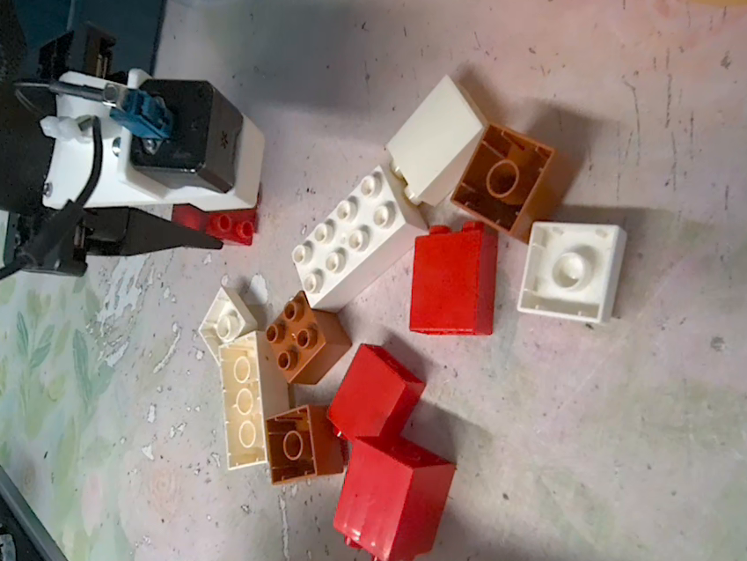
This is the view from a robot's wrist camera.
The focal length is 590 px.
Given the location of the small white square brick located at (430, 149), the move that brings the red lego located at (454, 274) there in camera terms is 0 inches left, 2 inches up and 1 inch forward.
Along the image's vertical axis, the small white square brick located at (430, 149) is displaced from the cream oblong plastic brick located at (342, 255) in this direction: up.
